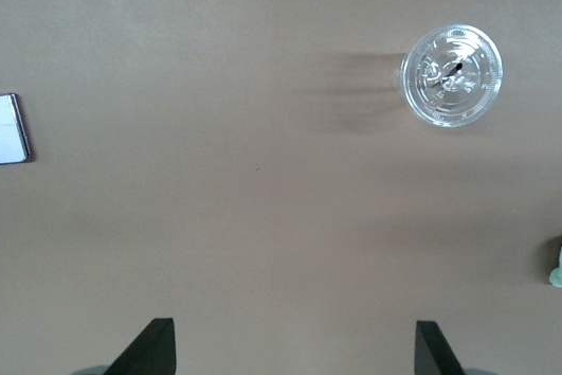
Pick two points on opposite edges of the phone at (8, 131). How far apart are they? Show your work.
Actual size: about 8.8 cm
Opposite edges: (8, 93), (8, 163)
Size in the image = 163 - 93 = 70 px
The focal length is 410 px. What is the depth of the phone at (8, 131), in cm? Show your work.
Distance from the camera = focal length * actual size / size in the image = 410 * 8.8 / 70 = 51.5 cm
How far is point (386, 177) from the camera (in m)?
0.567
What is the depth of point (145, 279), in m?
0.587
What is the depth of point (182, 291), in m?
0.594
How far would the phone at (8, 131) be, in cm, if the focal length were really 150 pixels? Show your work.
Distance from the camera = focal length * actual size / size in the image = 150 * 8.8 / 70 = 18.9 cm
